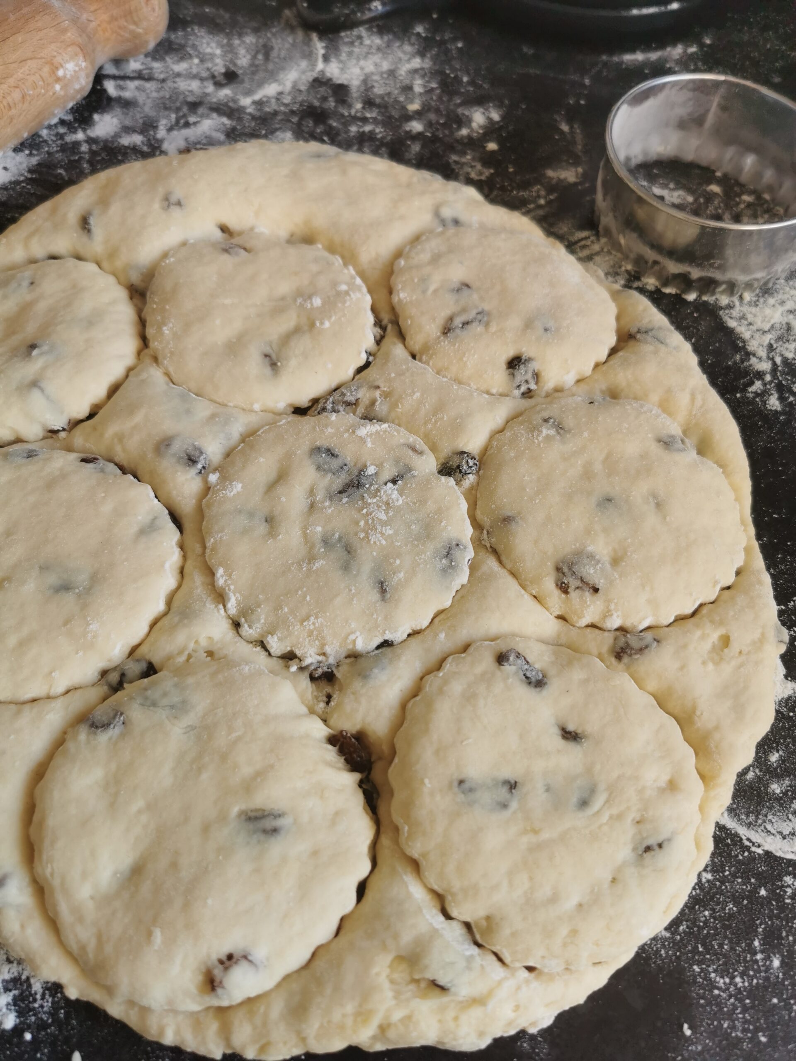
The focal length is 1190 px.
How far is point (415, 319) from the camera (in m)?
0.271
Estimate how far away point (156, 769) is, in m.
0.216
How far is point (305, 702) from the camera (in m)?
0.230
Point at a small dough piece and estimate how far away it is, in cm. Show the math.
Position in the image: (200, 836)
Edge pixels: (129, 999), (270, 674)
Apparent size = sqrt((270 - 129)^2 + (999 - 674)^2) = 354 px
Actual size ≈ 6.3 cm
Distance = focal length * actual size / apparent size = 1190 * 6.3 / 354 = 21.2 cm
